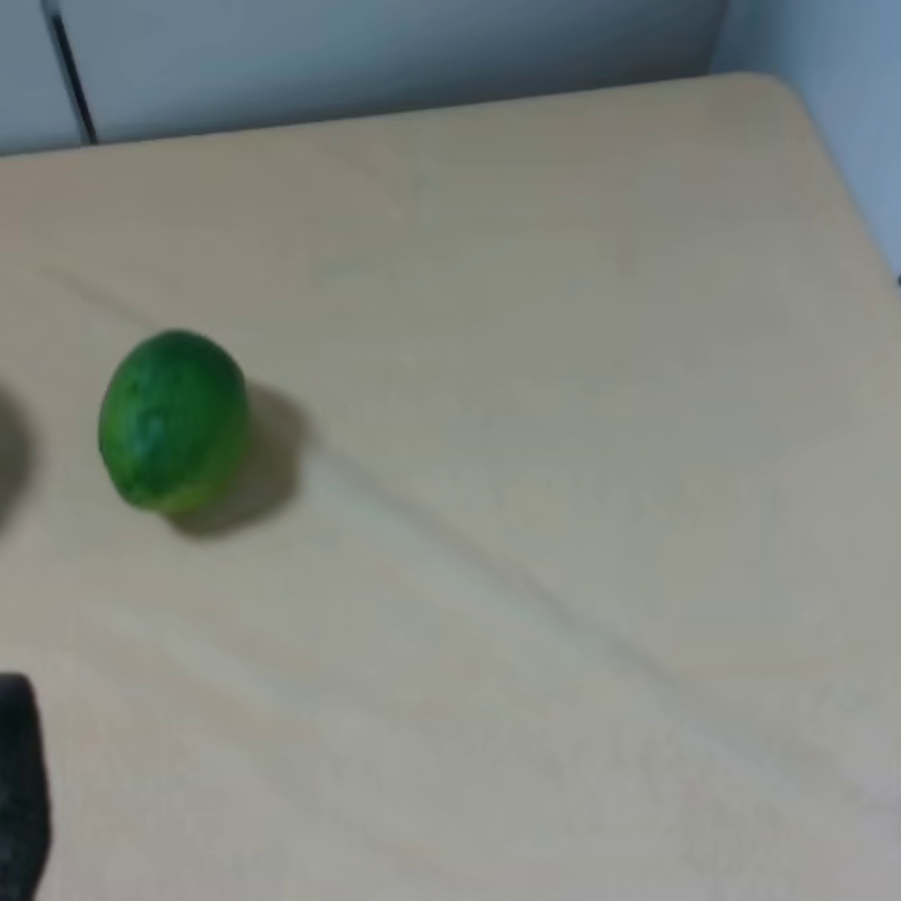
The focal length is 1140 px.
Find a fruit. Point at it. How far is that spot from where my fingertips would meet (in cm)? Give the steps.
Where the fingertips would meet: at (468, 736), depth ~ 12.0 cm
Fruit: at (175, 404), depth ~ 47.5 cm
Forward = object depth - fingertip depth = 47.5 - 12.0 = 35.5 cm
Right of the fingertips ~ -11.4 cm
Down from the fingertips ~ -5.0 cm
Distance = sqrt(forward**2 + right**2 + down**2) = sqrt(35.5**2 + (-11.4)**2 + (-5.0)**2) = 37.6 cm
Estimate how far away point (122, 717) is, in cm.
47.7
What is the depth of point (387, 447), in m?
0.545
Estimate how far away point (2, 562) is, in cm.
50.6
